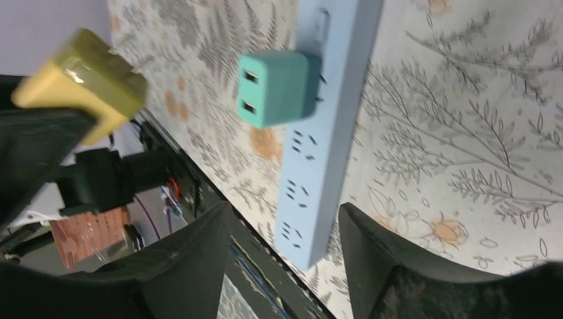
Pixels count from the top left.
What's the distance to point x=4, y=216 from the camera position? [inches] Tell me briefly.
Close to 6.6 inches.
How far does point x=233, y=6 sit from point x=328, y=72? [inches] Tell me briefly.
Around 6.0 inches.
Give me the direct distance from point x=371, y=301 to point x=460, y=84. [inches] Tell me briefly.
Estimated: 5.0 inches.
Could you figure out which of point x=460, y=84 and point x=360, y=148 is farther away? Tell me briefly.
It would be point x=360, y=148.
